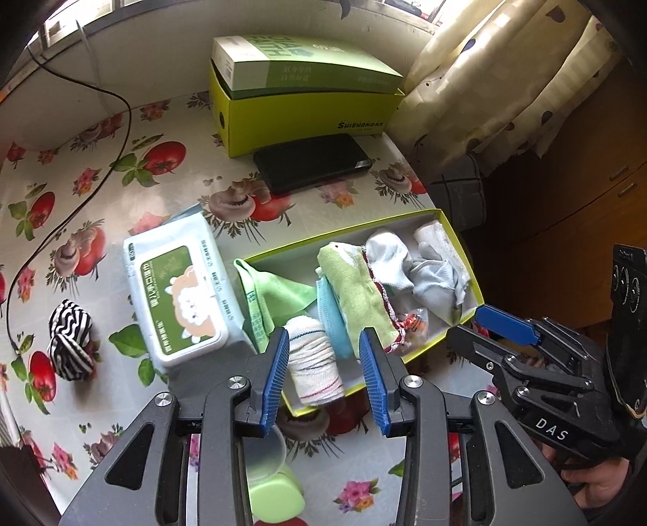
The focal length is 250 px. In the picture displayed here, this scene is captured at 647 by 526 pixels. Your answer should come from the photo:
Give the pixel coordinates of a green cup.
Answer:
[275, 493]

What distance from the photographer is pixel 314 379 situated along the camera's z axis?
0.20m

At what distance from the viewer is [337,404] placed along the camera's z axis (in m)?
0.24

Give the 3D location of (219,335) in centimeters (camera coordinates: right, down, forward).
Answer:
(-7.6, 4.8, 17.0)

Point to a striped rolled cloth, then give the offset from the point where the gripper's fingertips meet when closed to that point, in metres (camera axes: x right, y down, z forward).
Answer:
(316,364), offset (-0.005, 0.044, 0.072)

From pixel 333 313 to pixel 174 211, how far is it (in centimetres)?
22.0

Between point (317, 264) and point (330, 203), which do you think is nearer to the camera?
point (317, 264)

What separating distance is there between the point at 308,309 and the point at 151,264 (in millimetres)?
160

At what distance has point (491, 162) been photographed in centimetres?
65.0

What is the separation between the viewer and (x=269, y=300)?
0.690ft

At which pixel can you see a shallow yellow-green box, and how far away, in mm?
[464,263], 306 mm

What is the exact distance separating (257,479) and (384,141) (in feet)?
1.65

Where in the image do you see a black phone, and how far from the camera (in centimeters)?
(311, 161), 31.9 centimeters

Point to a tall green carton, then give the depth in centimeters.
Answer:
[307, 101], 26.1 centimeters

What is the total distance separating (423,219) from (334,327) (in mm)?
205

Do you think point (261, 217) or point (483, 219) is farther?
point (483, 219)

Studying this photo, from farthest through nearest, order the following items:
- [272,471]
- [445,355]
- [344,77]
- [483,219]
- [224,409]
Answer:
[483,219]
[445,355]
[344,77]
[272,471]
[224,409]

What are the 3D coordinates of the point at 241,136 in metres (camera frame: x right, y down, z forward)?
(-0.103, -0.172, 0.273)

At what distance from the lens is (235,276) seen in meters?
0.24

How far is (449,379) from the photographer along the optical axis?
280 mm

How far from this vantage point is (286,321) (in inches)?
8.85

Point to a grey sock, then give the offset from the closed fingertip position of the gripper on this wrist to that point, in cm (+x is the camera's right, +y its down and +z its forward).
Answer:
[437,283], offset (13.3, -2.1, 13.4)

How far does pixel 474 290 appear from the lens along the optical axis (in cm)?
30.1
